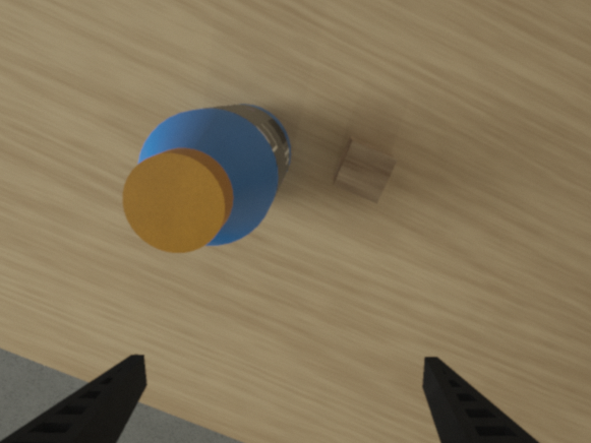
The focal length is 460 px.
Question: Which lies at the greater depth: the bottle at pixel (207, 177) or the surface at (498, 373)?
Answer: surface at (498, 373)

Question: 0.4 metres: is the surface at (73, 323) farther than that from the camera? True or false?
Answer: false

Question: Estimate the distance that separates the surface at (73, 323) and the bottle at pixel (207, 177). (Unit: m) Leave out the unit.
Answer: 0.210

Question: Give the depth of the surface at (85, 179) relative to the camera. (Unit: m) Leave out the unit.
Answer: 0.268

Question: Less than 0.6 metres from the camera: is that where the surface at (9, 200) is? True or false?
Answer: true

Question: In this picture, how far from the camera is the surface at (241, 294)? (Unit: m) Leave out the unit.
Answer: 0.281

